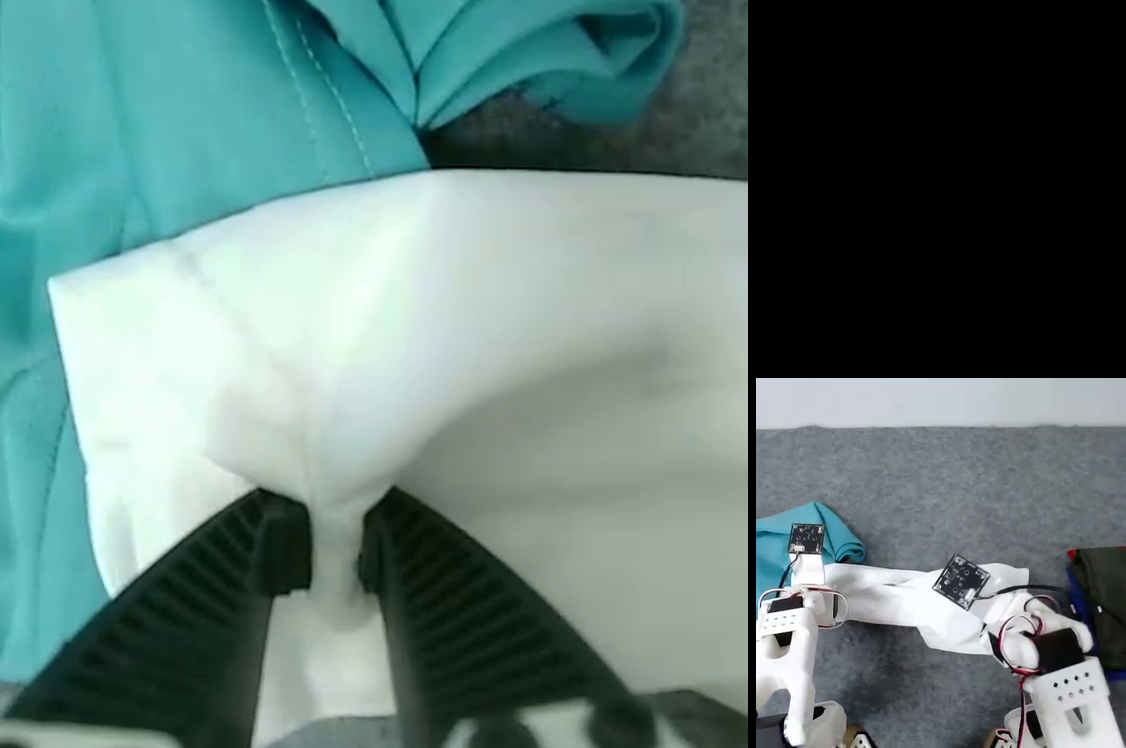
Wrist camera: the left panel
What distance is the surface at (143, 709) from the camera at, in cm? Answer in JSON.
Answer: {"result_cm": 8.2}
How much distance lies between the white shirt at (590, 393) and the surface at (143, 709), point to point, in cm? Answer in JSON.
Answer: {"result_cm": 8.4}
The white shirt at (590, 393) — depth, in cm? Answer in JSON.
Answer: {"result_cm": 12.8}
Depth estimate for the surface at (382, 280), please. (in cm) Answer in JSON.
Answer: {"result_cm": 12.1}
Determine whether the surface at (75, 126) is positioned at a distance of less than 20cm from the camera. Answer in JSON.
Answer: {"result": true}
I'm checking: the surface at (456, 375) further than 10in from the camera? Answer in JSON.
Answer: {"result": false}
